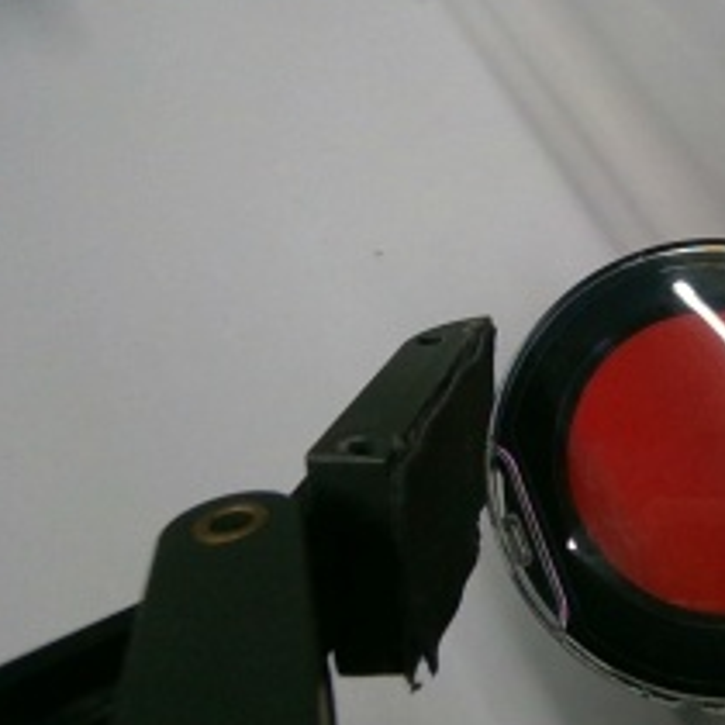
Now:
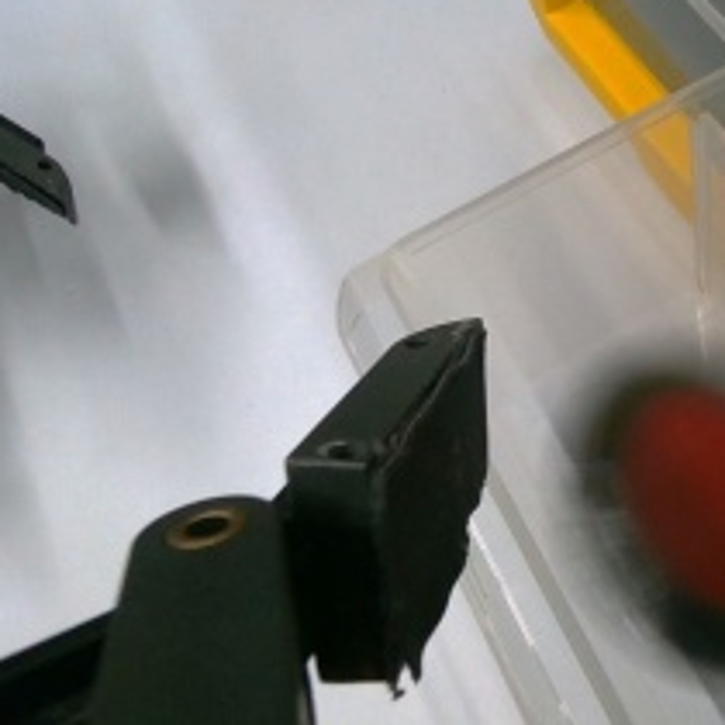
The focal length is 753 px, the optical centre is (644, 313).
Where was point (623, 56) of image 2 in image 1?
out of view
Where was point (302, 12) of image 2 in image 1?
out of view
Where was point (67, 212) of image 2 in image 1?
out of view
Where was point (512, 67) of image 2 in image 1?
out of view
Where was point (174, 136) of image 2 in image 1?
out of view
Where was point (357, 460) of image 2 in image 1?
on the gripper
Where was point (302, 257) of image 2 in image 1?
out of view
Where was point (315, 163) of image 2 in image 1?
out of view
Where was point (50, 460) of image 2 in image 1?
out of view
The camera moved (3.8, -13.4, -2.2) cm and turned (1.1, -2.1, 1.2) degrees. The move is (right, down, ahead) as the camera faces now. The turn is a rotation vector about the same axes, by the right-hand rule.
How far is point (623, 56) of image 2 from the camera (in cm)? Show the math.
Match in image 1: out of view, so can't triangulate
Estimated depth ~ 26.1 cm
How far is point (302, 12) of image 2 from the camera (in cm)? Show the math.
Match in image 1: out of view, so can't triangulate
Estimated depth ~ 30.5 cm
